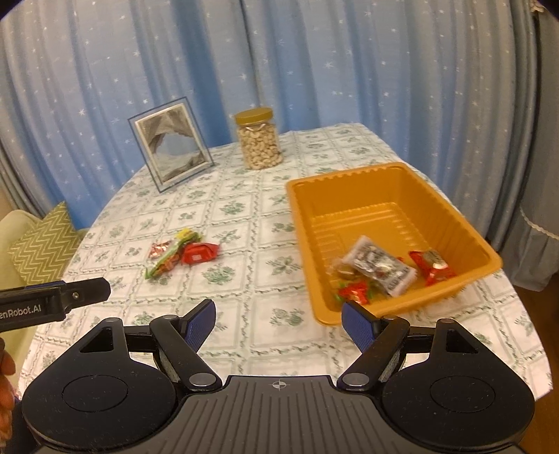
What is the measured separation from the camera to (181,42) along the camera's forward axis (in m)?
0.644

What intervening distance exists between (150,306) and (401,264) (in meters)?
0.344

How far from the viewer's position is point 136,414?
4.0cm

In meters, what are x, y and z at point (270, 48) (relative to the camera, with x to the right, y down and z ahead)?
(-0.025, -0.622, 0.671)

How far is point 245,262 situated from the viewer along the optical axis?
37.8 centimetres

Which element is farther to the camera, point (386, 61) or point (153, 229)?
point (386, 61)

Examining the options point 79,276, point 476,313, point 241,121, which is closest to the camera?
point 476,313

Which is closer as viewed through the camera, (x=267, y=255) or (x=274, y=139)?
(x=267, y=255)

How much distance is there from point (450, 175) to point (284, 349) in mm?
1193

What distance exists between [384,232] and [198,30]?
877mm

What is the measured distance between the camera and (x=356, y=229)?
0.388m

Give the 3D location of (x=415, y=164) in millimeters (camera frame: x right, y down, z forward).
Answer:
(570, -322, 945)

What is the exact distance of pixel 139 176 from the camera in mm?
765

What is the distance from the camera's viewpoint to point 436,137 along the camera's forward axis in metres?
0.791

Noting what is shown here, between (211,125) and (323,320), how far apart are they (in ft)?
2.823

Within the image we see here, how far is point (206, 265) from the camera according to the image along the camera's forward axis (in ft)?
1.282

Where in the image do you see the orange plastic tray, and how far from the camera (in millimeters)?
[349, 182], 408 millimeters

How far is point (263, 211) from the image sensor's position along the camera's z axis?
471mm
